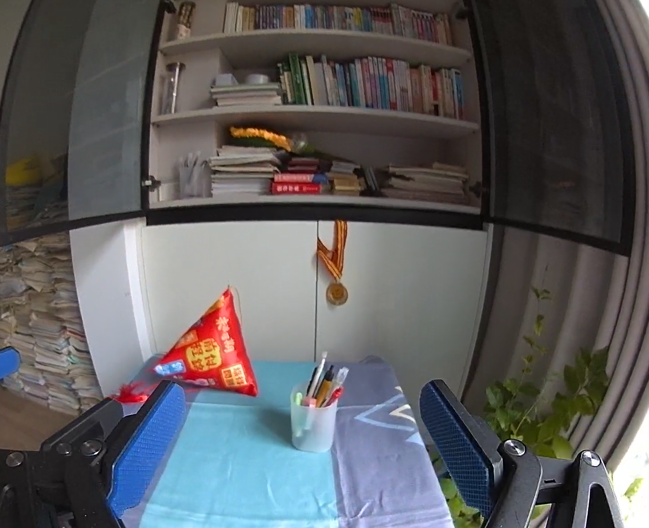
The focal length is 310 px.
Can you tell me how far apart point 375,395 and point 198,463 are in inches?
13.92

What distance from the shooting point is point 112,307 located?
0.77 meters

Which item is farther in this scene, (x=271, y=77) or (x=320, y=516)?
(x=271, y=77)

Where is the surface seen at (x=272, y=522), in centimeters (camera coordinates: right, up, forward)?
(-5.8, -31.0, 27.5)

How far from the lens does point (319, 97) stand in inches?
35.35

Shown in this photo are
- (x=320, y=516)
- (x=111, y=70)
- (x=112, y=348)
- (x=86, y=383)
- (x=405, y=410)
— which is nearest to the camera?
(x=320, y=516)

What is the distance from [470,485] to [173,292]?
0.91 meters

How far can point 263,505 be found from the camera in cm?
30.2

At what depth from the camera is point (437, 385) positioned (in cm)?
10.6

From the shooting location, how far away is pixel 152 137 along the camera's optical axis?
2.530ft

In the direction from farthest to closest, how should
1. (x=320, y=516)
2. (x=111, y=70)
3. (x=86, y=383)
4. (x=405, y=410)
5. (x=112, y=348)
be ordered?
(x=86, y=383), (x=112, y=348), (x=111, y=70), (x=405, y=410), (x=320, y=516)

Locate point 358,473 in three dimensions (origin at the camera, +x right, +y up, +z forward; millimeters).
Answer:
(54, -296, 367)

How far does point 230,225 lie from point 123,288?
0.37 m

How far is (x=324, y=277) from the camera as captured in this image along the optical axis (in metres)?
0.86

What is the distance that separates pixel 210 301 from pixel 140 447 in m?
0.83

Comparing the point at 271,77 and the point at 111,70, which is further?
the point at 271,77

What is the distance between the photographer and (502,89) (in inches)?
28.37

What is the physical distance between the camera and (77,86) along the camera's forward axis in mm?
618

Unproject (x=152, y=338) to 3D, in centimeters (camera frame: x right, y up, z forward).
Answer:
(-55.1, -23.0, 86.5)

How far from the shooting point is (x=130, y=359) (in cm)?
80.6

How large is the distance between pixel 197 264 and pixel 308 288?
0.33m

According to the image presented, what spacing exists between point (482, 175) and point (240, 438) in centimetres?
92.3

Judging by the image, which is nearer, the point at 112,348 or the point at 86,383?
the point at 112,348
